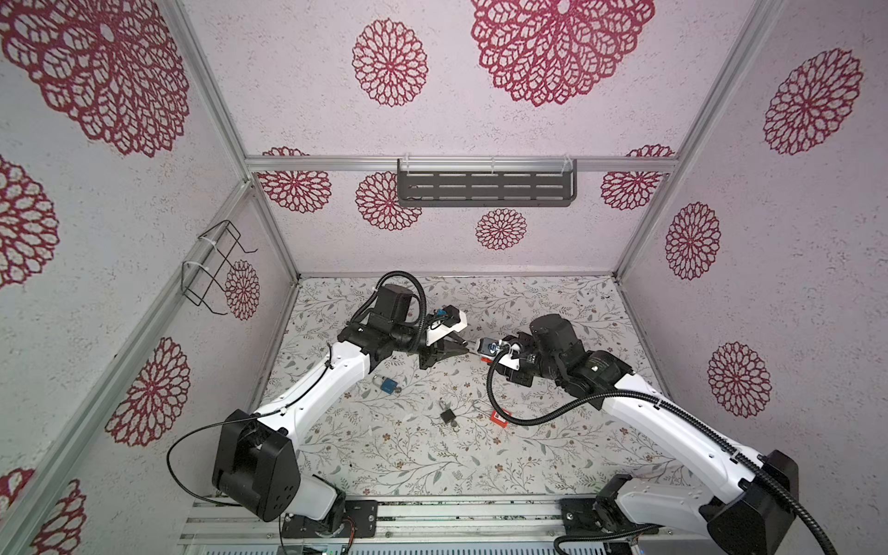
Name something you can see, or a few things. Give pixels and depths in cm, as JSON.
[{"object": "blue padlock", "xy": [389, 385], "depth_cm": 95.7}, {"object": "black padlock", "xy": [448, 415], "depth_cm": 90.7}]
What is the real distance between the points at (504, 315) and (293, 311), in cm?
69.6
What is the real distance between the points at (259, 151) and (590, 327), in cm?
109.1
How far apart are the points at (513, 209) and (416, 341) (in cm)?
62.4
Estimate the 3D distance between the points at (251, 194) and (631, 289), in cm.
127.5
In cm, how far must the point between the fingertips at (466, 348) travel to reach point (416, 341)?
12.8
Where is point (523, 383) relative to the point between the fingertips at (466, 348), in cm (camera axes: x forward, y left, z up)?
-5.7, -11.1, -6.4
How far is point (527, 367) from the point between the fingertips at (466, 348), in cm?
14.5
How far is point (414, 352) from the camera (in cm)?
68.5
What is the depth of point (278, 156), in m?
0.93
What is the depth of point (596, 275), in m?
1.24
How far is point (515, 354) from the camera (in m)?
0.64
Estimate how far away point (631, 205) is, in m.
1.08
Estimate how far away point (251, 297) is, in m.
1.01
